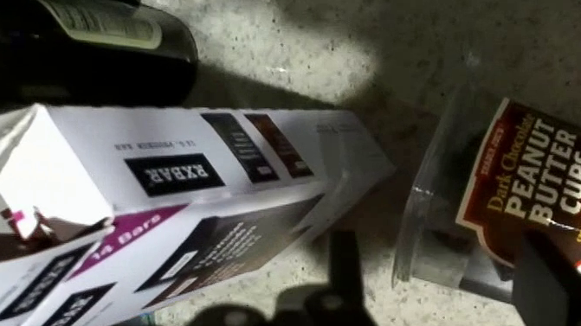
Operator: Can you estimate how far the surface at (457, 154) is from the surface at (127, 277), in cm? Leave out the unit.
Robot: 17.4
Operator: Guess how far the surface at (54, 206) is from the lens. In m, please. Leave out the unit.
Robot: 0.234
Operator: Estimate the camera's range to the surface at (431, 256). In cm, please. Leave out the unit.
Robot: 34.2
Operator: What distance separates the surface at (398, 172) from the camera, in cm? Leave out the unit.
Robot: 45.7
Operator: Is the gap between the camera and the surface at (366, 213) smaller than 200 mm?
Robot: nope
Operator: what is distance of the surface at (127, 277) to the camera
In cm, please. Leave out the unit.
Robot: 28.5
